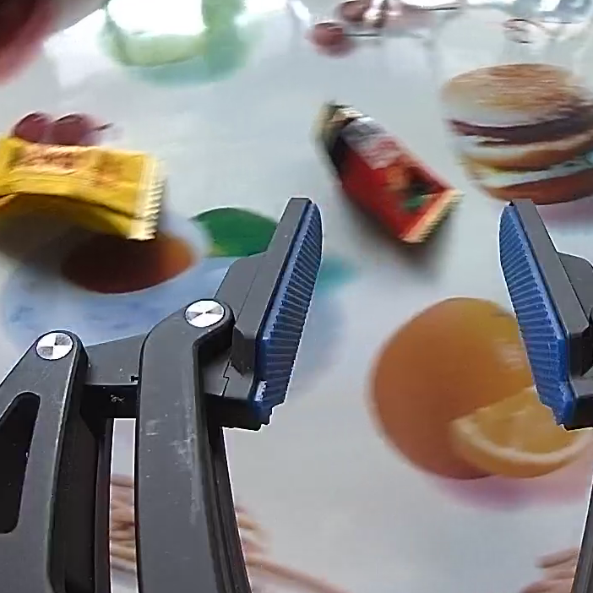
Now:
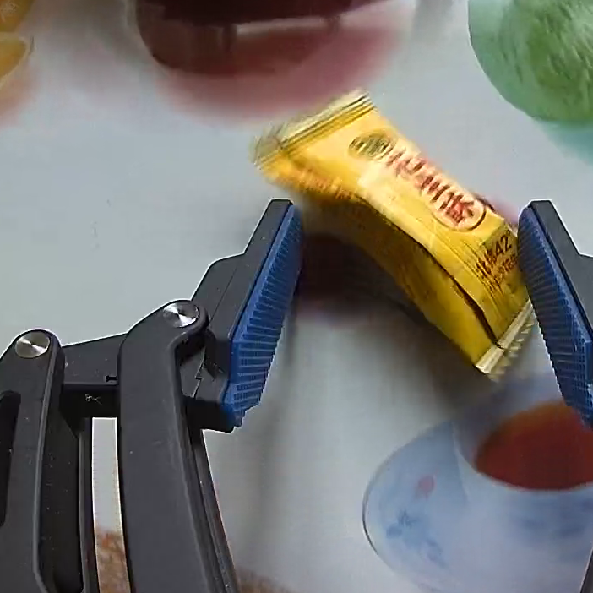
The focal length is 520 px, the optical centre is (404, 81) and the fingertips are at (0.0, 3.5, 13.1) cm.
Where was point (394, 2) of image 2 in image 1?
[64, 16]
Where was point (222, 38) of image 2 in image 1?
out of view
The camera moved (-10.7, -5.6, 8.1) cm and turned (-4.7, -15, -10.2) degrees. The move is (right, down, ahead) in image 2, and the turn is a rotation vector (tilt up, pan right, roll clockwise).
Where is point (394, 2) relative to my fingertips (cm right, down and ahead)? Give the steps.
Match in image 1: (64, 16)
Lens distortion: too large to triangulate
Depth by eye ≈ 18.7 cm
Right of the camera = (x − centre x) × depth / focal length = (394 − 404) × 18.7 / 520 = -0.4 cm
Down from the camera = (y − centre y) × depth / focal length = (2 − 81) × 18.7 / 520 = -2.8 cm
From the fingertips = (right, down, depth) − fingertips = (-0.4, -2.8, 18.7) − (0.0, 3.5, 13.1) = (-0.4, -6.3, 5.6) cm
Between the fingers? no
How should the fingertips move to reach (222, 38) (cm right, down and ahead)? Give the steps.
Match in image 1: out of view, so can't triangulate
Depth by eye ≈ 16.8 cm
Right of the camera ≈ -6.2 cm
Down from the camera ≈ -1.5 cm
From the fingertips = (right, down, depth) − fingertips = (-6.2, -1.5, 16.8) − (0.0, 3.5, 13.1) = (-6.2, -5.0, 3.7) cm
Between the fingers? no
